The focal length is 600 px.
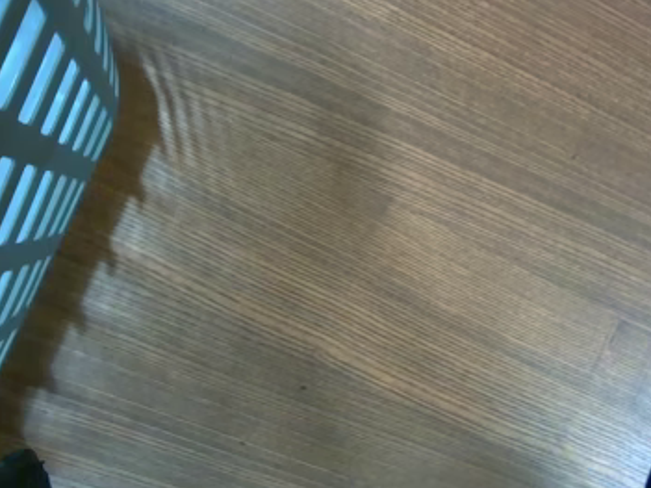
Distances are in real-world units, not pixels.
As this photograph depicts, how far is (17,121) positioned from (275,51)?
0.20m

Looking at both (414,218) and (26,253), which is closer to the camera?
(26,253)

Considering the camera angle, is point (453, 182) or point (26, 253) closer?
point (26, 253)

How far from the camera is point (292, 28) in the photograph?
0.34 meters

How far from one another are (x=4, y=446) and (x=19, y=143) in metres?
0.22

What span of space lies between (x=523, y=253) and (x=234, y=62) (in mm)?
198

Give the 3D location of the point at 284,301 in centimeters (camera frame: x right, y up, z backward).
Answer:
(-2.2, -3.2, -33.7)

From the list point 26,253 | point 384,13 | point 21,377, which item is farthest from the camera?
point 384,13

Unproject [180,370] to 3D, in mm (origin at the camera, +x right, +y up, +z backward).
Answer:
(-79, -69, -331)

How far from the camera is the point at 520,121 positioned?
353mm

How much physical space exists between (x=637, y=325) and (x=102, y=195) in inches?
12.69

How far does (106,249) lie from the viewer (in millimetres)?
327

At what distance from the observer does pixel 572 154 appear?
1.171 ft

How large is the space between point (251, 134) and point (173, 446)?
176mm

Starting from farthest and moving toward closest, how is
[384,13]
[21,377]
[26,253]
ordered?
[384,13] > [21,377] > [26,253]

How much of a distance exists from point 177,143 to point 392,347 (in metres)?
0.17

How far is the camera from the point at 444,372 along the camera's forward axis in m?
0.35

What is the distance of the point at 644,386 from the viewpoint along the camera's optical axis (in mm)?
362

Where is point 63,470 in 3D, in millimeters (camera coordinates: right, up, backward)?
(-140, -122, -324)

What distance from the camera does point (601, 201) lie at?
1.178 feet

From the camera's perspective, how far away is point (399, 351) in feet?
1.13

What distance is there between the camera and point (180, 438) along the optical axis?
0.33 metres
